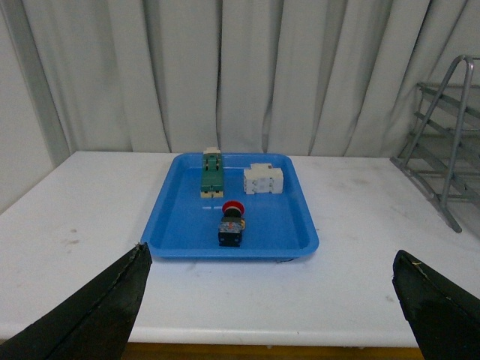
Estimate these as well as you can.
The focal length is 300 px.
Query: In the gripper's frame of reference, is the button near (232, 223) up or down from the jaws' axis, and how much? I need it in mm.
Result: 220 down
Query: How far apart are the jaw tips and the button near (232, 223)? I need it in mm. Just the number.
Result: 373
